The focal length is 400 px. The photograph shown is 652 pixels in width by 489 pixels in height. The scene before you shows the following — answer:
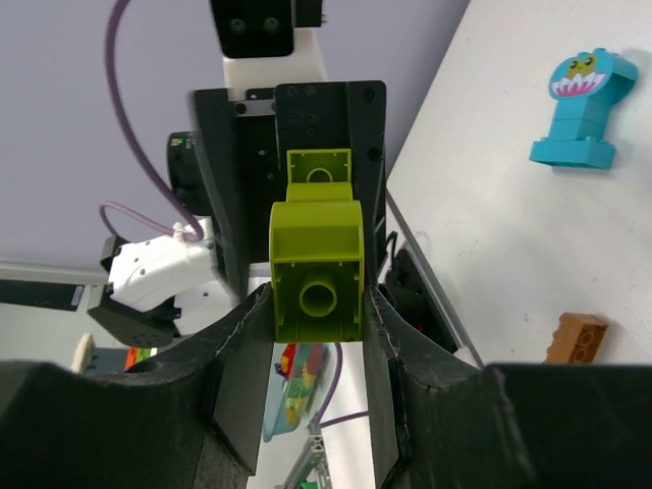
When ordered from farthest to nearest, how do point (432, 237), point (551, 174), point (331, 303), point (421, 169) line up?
point (421, 169)
point (432, 237)
point (551, 174)
point (331, 303)

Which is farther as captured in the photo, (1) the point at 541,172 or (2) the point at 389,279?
(2) the point at 389,279

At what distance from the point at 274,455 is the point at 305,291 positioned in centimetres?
117.1

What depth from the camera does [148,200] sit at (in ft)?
2.299

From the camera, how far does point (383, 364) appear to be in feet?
0.254

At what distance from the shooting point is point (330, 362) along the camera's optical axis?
864mm

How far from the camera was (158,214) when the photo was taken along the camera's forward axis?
71.9 centimetres

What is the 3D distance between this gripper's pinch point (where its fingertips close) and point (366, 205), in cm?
6.4

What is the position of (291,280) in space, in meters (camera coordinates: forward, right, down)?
(0.145, -0.015, 0.014)

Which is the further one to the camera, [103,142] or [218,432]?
[103,142]

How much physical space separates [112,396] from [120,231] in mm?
785

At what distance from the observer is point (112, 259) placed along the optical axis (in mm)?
441

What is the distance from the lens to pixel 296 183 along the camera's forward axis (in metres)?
0.199

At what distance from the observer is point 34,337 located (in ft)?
8.738

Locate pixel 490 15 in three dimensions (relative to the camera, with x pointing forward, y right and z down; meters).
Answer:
(0.523, 0.207, -0.299)

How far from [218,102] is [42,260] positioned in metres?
0.724

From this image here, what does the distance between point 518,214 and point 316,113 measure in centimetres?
31.3

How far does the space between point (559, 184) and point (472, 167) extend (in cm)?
14.2

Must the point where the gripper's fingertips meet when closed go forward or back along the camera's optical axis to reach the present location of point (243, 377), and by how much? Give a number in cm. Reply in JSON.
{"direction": "back", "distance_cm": 5.7}

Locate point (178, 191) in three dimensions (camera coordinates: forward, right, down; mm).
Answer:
(297, -116, -38)

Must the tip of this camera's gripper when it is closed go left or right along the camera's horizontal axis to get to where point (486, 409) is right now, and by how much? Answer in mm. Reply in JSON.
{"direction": "right", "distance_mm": 18}

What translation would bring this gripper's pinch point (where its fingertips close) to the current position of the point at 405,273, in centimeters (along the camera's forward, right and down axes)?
(47.3, 11.7, 3.0)

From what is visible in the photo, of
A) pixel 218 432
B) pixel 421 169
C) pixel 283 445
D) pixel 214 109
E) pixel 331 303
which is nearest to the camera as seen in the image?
pixel 218 432

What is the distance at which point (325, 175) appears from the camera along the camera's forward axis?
202 millimetres

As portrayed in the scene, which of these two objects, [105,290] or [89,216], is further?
[89,216]

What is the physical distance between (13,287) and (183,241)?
23.47 inches

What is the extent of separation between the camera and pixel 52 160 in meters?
0.625
